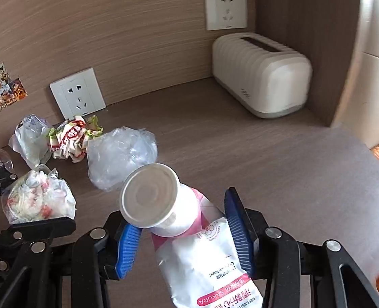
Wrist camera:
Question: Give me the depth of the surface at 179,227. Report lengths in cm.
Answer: 10.0

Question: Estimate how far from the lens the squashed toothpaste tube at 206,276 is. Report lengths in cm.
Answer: 10.2

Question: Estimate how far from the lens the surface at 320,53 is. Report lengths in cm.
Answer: 24.0

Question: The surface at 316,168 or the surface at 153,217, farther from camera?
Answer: surface at 316,168

